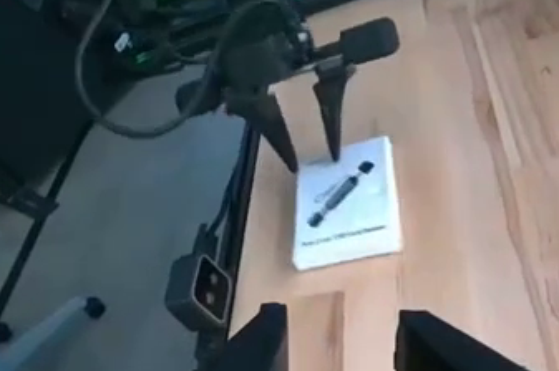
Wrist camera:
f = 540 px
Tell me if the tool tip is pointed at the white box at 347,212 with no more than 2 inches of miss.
nope
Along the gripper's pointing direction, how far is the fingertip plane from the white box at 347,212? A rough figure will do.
approximately 0.31 metres
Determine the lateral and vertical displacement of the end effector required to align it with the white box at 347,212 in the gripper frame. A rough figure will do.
0.03 metres to the right, 0.08 metres down
